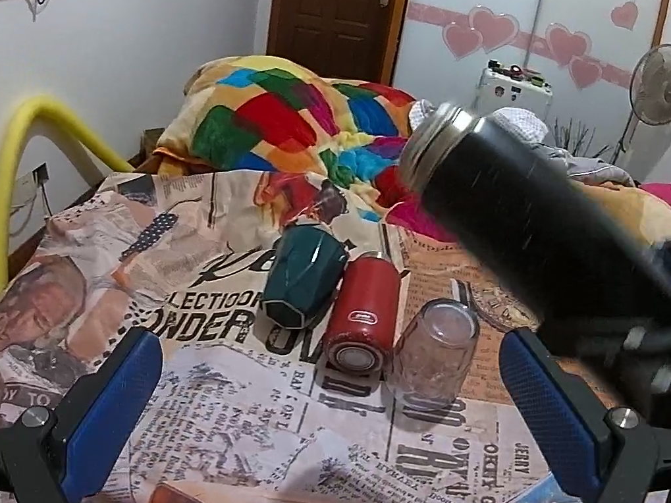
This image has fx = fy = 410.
Operator: Tell me how far it is between the newspaper-print cloth @ 225,418 and the yellow tube @ 5,178. (Unit: mm)
Robot: 1055 millimeters.
Operator: Find the true width of the green faceted cup @ 301,276. (Unit: mm)
Robot: 65 millimeters.
Operator: Along whichever side is longest, how long is the green faceted cup @ 301,276 in mm?
Robot: 107 millimeters.
Operator: Which is the more distant of the black flask and the red cup @ 360,322?
Robot: The red cup.
Operator: How far into the scene is the colourful patchwork quilt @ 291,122, counting from the camera in mm?
Robot: 821 millimeters.
Operator: In the actual world, the fan @ 660,89 is how far from the red cup @ 360,322 in mm?
Robot: 1891 millimeters.
